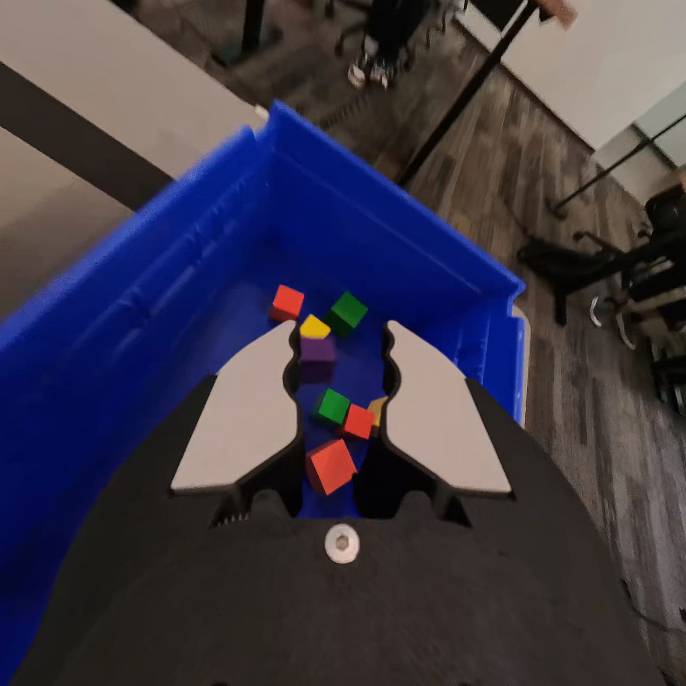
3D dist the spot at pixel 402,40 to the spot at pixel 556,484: 2.4 m
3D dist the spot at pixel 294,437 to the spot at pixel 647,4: 4.5 m
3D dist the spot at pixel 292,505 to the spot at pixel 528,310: 1.9 m
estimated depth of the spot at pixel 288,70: 1.6 m
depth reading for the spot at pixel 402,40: 1.6 m
